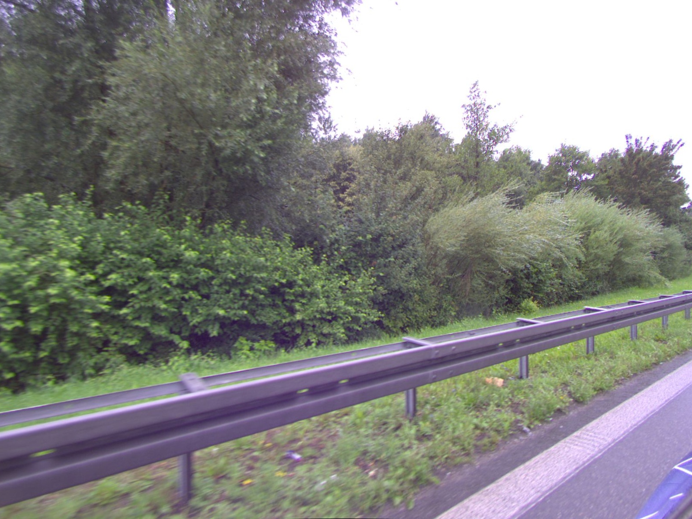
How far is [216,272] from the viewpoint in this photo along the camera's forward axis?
7.67 m

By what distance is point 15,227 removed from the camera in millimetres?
5877

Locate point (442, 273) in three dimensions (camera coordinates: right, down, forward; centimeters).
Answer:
(275, 39, 1232)

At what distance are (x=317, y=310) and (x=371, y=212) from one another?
4.29 m

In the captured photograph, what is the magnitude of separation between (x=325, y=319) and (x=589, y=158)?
29533mm

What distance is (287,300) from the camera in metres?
8.79

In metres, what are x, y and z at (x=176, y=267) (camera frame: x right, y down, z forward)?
(-2.94, 0.13, 7.44)

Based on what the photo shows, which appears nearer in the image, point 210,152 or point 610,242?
point 210,152

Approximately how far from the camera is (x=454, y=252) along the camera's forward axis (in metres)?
12.5

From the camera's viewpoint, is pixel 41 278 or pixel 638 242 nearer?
pixel 41 278

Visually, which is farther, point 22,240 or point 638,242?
point 638,242

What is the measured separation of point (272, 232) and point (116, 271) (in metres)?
4.07

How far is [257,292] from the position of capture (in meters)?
7.84

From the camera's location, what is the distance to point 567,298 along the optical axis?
18.5 metres

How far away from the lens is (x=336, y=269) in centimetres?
985

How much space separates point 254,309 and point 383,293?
11.5 ft

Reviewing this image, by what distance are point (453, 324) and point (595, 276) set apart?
12670 mm

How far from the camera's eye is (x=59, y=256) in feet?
20.3

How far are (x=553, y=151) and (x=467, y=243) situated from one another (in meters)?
27.2

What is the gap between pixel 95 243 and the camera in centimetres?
703

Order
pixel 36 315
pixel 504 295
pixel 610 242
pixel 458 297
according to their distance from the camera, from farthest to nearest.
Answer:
pixel 610 242
pixel 504 295
pixel 458 297
pixel 36 315

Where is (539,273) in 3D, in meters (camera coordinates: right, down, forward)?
(7.02, 0.50, 15.68)

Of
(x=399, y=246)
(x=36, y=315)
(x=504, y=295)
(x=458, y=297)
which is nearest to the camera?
(x=36, y=315)
